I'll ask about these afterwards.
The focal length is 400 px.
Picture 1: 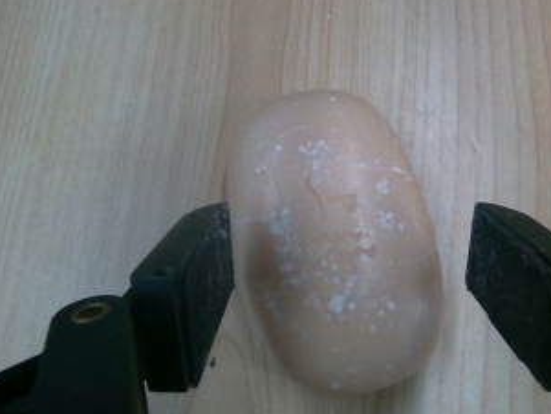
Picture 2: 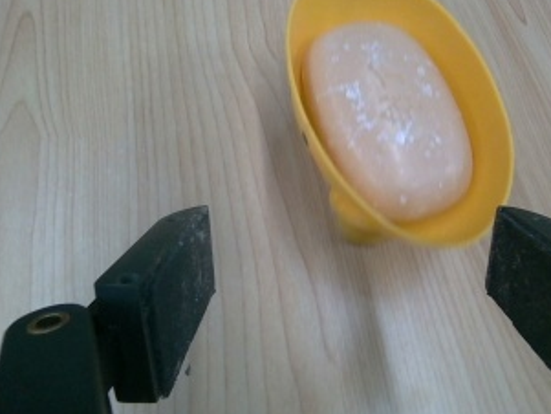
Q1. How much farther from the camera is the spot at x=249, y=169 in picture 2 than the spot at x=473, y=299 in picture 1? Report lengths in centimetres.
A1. 7.1 cm

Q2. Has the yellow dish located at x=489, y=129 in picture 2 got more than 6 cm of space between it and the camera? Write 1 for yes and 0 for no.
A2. 1

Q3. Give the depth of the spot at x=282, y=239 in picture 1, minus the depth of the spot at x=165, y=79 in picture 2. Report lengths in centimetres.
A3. -10.6 cm

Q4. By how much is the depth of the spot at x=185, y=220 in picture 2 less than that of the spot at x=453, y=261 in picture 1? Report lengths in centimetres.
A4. 3.6 cm

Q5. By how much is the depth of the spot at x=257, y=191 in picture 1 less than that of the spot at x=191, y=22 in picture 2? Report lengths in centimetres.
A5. 12.5 cm

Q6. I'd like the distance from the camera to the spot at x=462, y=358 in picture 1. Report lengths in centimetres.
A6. 11.9 cm

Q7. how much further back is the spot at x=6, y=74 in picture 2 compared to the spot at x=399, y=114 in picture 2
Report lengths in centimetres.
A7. 7.5 cm

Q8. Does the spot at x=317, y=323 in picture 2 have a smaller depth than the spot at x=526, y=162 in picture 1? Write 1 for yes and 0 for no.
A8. 0

